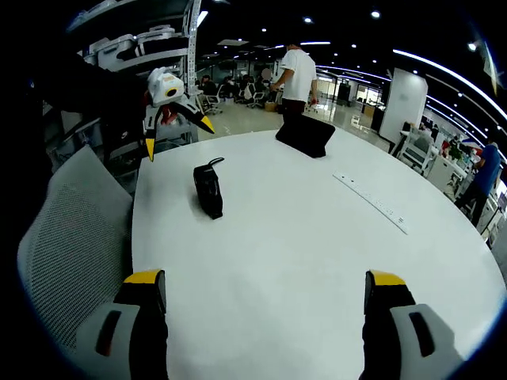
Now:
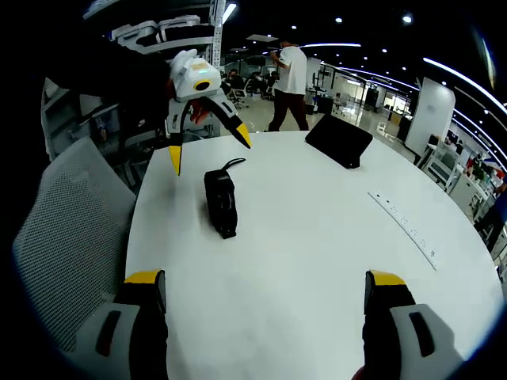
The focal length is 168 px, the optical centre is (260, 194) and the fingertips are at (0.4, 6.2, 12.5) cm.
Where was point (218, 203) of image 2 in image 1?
[206, 189]
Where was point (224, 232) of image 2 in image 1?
[213, 214]
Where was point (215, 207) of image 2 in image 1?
[204, 195]
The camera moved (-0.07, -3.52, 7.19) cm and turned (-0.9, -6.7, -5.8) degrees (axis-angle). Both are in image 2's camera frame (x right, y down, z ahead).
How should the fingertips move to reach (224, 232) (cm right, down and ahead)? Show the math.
In image 1: (213, 214)
Lens distortion: small
With the camera's turn undone = (213, 214) rotated by (0.9, 6.7, 5.8) degrees = (232, 207)
Parallax in y = 207 - 232 = -25 px
Pixels from centre = 207 - 194 = 13 px
Depth = (focal length × move down - pixels from centre × move ahead) / parallax = (168 × (-3.52) - 13 × 7.19) / (-25) = (-591.36 - 93.47) / (-25) = -684.83 / (-25) = 27.4 cm
Right of the camera ≈ -5.9 cm
Down from the camera ≈ 6.4 cm
Offset = (right, down, depth) - fingertips = (-5.9, 6.4, 27.4) - (0.4, 6.2, 12.5) = (-6.3, 0.2, 14.9) cm
Between the fingers? no
